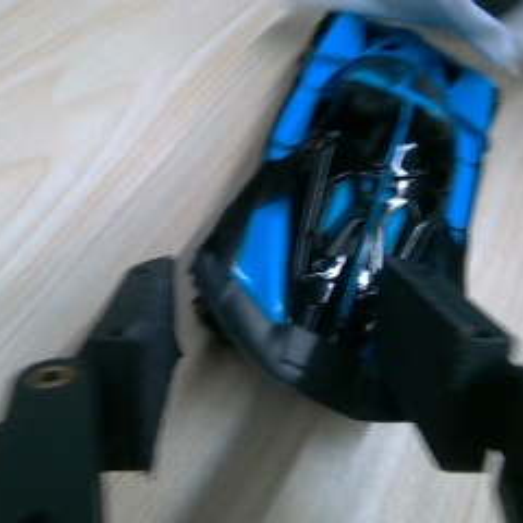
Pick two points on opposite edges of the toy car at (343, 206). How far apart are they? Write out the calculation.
Actual size ≈ 5.1 cm
Edge pixels: (262, 168), (462, 263)
Apparent size = √((462 − 262)² + (263 − 168)²) = 221 px
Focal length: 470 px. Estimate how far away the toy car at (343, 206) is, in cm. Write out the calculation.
Distance from the camera = focal length × actual size / apparent size = 470 × 5.1 / 221 = 10.8 cm
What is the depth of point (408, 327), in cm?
8.1
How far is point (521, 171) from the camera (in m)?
0.180
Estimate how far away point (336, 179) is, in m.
0.107
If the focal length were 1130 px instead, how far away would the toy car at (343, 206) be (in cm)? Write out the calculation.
Distance from the camera = focal length × actual size / apparent size = 1130 × 5.1 / 221 = 26.1 cm
